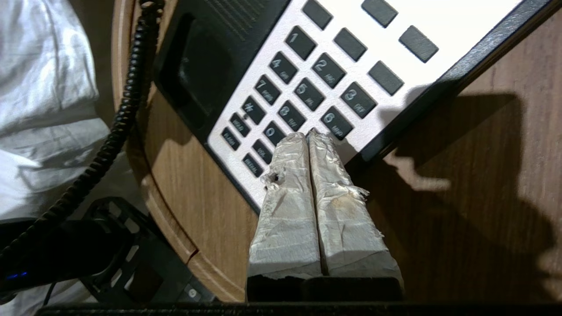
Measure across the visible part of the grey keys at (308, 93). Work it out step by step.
True span ≈ 1.5 cm
Edges: (299, 84), (319, 104)
Apparent span = sqrt((319 - 299)^2 + (104 - 84)^2) = 28 px
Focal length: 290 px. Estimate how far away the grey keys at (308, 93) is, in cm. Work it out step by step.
Depth = focal length * true span / apparent span = 290 * 1.5 / 28 = 15.5 cm
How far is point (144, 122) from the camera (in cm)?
27.3
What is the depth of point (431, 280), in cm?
17.3
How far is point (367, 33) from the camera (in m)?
0.127
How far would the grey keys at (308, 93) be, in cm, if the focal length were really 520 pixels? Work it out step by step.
Depth = focal length * true span / apparent span = 520 * 1.5 / 28 = 27.9 cm
